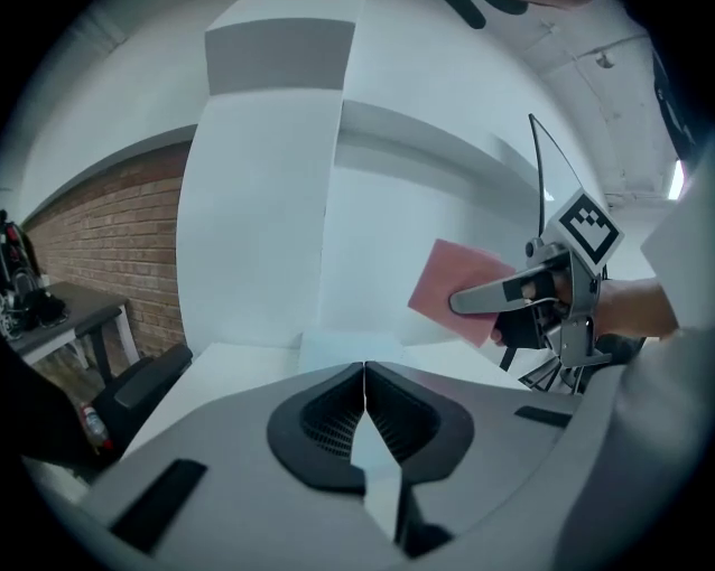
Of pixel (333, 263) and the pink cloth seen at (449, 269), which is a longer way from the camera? pixel (333, 263)
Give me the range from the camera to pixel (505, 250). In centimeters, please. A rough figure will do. 74
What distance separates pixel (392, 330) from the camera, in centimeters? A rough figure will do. 71
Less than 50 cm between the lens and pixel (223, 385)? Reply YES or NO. YES
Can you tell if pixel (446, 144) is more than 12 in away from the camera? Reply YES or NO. YES
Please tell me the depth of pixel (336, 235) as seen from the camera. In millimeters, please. 578
